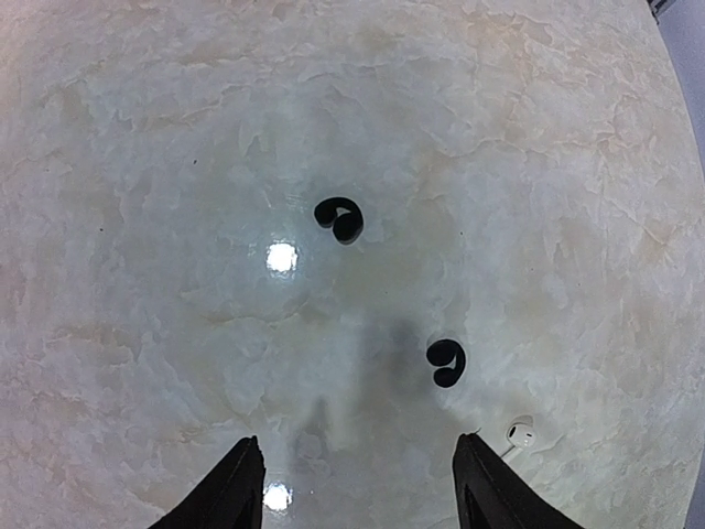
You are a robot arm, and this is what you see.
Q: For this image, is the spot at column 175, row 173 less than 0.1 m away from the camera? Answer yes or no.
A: no
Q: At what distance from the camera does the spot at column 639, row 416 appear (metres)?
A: around 0.213 m
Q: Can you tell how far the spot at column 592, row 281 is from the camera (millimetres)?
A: around 221 mm
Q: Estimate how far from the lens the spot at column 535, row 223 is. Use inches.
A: around 8.8 in
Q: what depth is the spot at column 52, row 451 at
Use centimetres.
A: around 18.3 cm
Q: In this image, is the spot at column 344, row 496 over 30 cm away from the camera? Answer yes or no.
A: no
